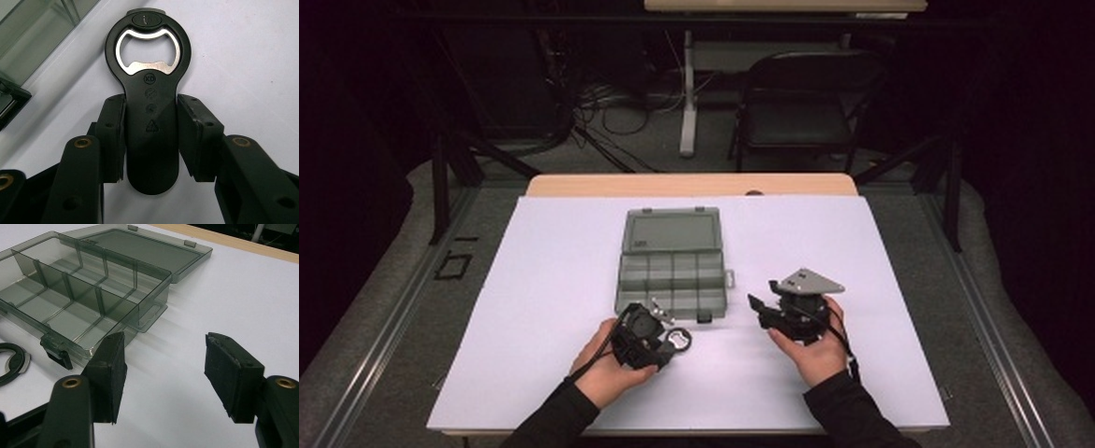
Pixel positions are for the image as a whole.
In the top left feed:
(1) Which of these two is further from the camera: the black bottle opener located at [151, 107], the spot at pixel [243, 109]?
(1) the black bottle opener located at [151, 107]
(2) the spot at pixel [243, 109]
Solution: (2)
(2) how far away is the black latch located at [4, 105] from the camera in this shot
(1) 0.04 m
(2) 0.06 m
(3) 0.08 m
Solution: (3)
(3) Quick one: depth of the spot at pixel [231, 66]?
(1) 0.12 m
(2) 0.07 m
(3) 0.04 m
Solution: (1)
(4) does the spot at pixel [17, 130] exceed 0.04 m in distance from the camera
(1) No
(2) Yes
Solution: (2)
(5) please estimate depth for the spot at pixel [214, 16]
(1) 0.12 m
(2) 0.65 m
(3) 0.37 m
(4) 0.21 m
Solution: (1)
(6) The spot at pixel [111, 151] or the spot at pixel [25, 141]: which one is farther away from the camera?
(1) the spot at pixel [25, 141]
(2) the spot at pixel [111, 151]
Solution: (1)
(7) Tell me the distance from the camera to the spot at pixel [230, 65].
(1) 0.23 m
(2) 0.12 m
Solution: (2)
